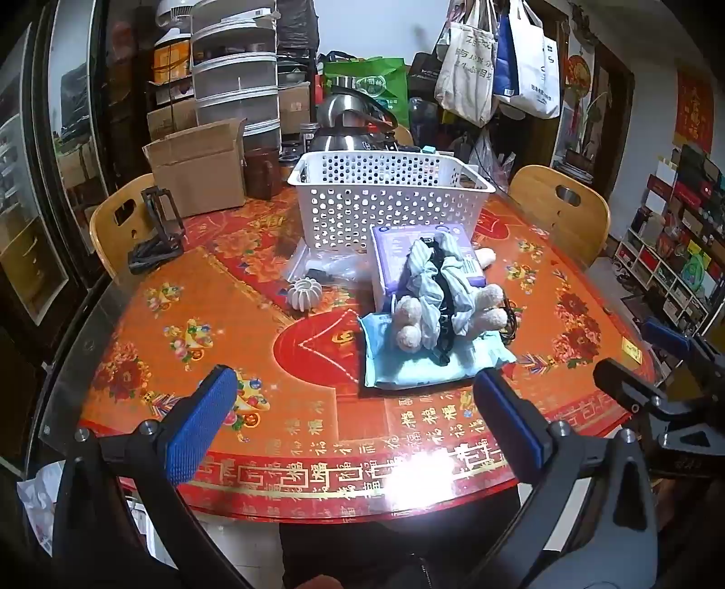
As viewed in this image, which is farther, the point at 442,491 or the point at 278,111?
the point at 278,111

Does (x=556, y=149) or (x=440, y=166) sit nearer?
(x=440, y=166)

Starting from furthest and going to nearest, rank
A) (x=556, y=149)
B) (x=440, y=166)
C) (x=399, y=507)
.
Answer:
(x=556, y=149) → (x=440, y=166) → (x=399, y=507)

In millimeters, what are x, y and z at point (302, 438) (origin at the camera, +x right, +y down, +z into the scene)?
(-47, 136, 220)

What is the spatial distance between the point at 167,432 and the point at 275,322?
266 millimetres

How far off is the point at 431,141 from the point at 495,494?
1.365 metres

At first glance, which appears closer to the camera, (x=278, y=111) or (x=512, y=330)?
(x=512, y=330)

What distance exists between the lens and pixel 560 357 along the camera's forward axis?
277mm

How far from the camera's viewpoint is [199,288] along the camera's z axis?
368mm

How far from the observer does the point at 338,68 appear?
95.6 cm

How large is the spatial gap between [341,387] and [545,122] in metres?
2.357

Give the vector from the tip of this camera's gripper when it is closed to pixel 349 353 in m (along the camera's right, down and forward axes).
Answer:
(-0.006, 0.037, 0.164)

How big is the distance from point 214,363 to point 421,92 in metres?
1.380

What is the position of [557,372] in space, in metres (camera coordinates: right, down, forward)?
(0.245, 0.104, 0.261)

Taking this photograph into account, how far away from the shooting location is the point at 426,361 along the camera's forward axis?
249 mm

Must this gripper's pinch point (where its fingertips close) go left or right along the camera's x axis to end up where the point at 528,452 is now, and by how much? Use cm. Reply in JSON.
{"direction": "right", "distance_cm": 5.2}

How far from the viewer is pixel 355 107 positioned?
1.681 ft

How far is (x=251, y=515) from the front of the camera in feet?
0.523

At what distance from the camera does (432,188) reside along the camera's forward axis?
0.346 m

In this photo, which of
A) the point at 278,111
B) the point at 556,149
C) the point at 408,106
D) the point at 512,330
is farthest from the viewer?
the point at 556,149

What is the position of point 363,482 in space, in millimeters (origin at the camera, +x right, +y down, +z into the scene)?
(7, 163, 190)

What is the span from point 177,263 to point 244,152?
1.081ft

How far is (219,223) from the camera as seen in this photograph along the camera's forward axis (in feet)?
1.716

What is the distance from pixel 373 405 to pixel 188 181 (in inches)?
22.44

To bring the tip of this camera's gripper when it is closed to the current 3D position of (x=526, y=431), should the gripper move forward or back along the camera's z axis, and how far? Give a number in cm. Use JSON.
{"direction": "back", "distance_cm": 6.5}

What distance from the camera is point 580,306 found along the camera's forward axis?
0.344 meters

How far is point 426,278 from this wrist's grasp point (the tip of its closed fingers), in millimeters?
124
